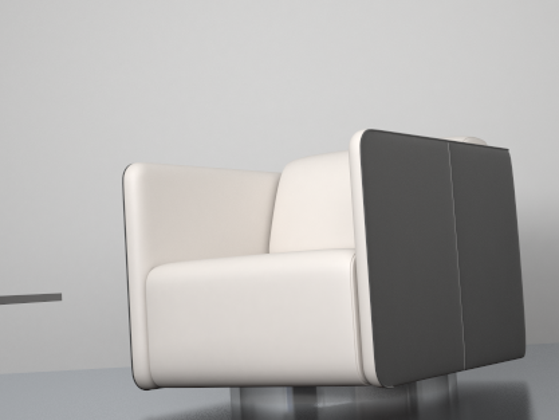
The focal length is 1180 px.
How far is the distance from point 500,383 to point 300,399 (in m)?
0.58

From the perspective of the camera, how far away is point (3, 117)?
17.2 feet

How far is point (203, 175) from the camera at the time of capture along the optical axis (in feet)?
11.1

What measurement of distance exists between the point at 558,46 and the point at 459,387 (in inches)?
83.4

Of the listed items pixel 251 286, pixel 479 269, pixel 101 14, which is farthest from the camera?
pixel 101 14

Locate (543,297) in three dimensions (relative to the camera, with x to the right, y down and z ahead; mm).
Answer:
(1075, 354, 4786)

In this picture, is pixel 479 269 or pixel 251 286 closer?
pixel 251 286

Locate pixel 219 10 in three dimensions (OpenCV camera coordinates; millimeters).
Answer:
(-260, -866, 5096)

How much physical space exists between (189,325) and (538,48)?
2.42 m

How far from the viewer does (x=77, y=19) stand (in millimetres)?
5213

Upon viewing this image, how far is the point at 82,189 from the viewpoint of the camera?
517 centimetres

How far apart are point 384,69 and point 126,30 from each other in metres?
1.15

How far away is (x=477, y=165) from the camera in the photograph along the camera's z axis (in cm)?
326

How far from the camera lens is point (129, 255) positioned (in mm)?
3166

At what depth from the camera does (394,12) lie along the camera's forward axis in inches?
195

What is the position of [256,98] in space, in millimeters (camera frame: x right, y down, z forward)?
(-97, -477, 5047)

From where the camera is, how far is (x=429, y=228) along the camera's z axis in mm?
2989

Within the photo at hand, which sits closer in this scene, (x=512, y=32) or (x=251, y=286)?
(x=251, y=286)

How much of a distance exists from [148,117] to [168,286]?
2.15 m

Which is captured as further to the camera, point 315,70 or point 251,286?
point 315,70

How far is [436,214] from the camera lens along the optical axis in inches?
119

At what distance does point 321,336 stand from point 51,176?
2661 mm

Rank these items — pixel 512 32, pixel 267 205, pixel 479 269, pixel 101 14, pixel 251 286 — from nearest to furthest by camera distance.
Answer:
pixel 251 286
pixel 479 269
pixel 267 205
pixel 512 32
pixel 101 14
